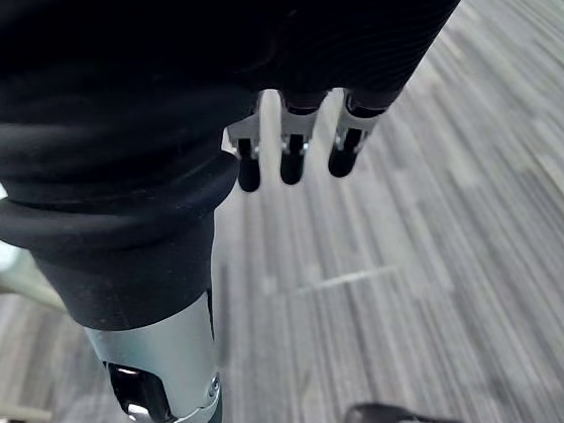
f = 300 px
**Question:** Where in the image do you see a grey plank floor, and how far from the camera (in m)?
**Answer:** <460, 215>, 0.695 m

**Question:** depth of the surface at <21, 104>
In m, please.
**Answer:** Approximately 0.068 m.

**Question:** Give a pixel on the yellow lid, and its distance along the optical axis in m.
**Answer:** Not in the image.

**Question:** How far away does the surface at <264, 393> sit from the point where this was shot? In m, please.
**Answer:** Approximately 0.631 m.

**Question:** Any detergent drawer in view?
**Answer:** No.

